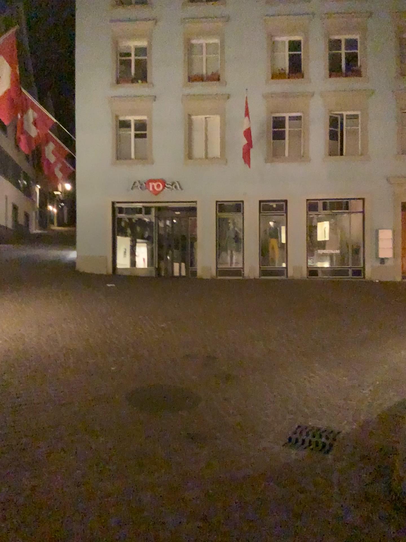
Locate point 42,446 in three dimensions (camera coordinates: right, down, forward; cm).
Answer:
(-114, 129, 320)

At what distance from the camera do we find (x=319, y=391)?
4.51 m

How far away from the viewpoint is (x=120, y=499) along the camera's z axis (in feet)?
8.57

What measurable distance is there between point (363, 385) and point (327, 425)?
1010 mm

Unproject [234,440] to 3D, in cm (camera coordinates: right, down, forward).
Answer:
(25, 134, 344)

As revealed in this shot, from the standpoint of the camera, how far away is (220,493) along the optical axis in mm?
2707

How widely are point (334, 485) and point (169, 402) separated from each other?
5.71 feet

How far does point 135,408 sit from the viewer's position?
3969 millimetres

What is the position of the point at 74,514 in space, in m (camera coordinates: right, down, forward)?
(-0.70, 1.37, 2.47)

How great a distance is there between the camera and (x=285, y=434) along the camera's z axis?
3.60 m

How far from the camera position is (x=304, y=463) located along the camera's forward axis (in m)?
3.11

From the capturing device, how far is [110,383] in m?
4.59

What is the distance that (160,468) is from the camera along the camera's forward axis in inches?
117

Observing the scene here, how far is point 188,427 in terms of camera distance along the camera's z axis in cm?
363
